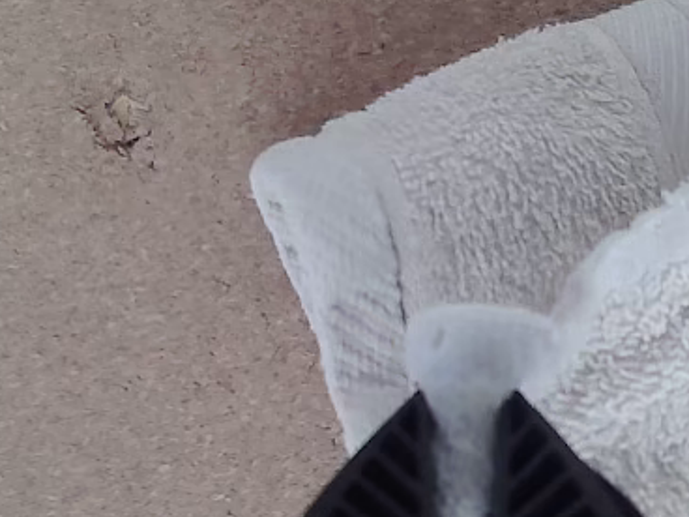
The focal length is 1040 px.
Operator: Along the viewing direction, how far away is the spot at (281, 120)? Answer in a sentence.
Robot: From where the picture was taken, the spot at (281, 120) is about 20 centimeters away.
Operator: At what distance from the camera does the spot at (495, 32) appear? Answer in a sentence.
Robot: Relative to the camera, the spot at (495, 32) sits at a depth of 20 centimeters.
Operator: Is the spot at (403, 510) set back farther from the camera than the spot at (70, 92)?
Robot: no
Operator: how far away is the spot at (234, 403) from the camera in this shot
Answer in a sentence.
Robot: The spot at (234, 403) is at a depth of 20 centimeters.
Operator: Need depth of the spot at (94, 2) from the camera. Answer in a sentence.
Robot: The spot at (94, 2) sits 20 centimeters from the camera.
